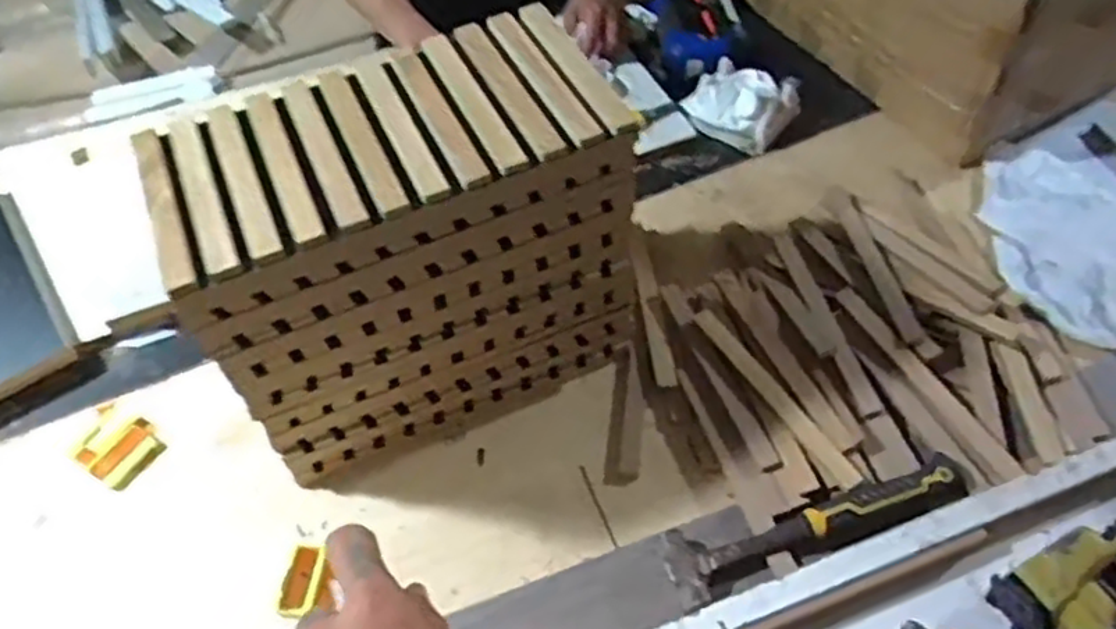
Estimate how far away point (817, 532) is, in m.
0.732
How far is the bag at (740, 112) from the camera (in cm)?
110.8
